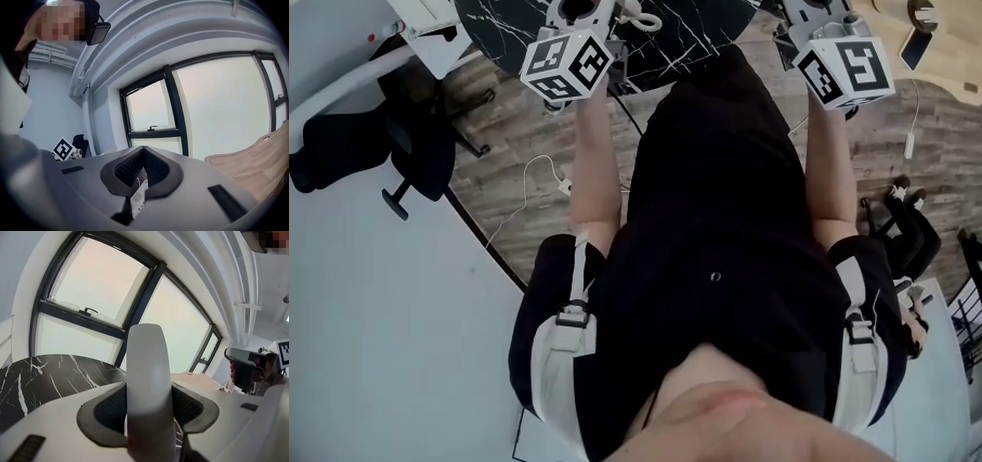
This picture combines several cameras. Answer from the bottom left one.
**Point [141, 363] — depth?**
Maybe 3.6in.

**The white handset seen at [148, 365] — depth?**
Maybe 3.6in.

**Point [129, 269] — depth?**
Maybe 27.2in.

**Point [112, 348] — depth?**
Maybe 37.6in.

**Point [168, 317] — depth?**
Maybe 43.3in.

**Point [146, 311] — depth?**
Maybe 37.7in.

